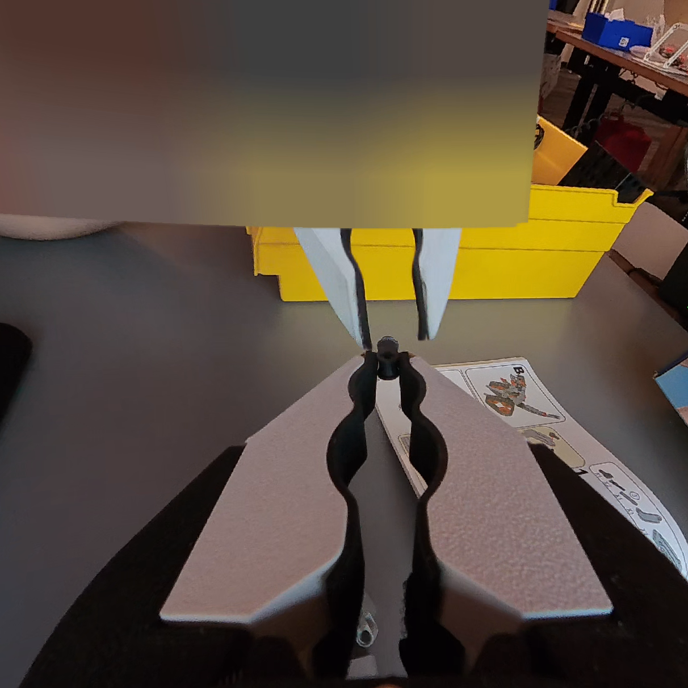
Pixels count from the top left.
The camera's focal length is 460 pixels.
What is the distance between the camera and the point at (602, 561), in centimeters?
6.3cm
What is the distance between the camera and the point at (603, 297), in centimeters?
41.5cm
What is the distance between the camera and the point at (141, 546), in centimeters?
7.5cm
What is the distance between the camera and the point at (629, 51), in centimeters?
219.8cm
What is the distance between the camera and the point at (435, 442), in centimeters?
9.4cm
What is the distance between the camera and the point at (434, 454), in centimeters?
9.3cm
